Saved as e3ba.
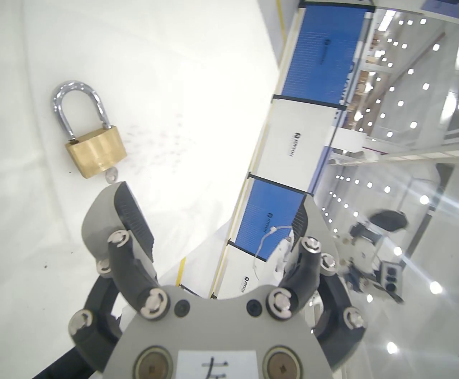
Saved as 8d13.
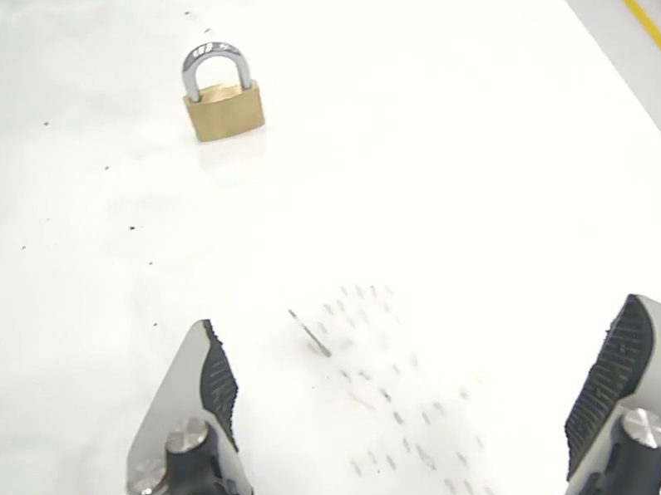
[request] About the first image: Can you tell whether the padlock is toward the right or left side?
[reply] Left.
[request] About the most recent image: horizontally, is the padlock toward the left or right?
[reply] Left.
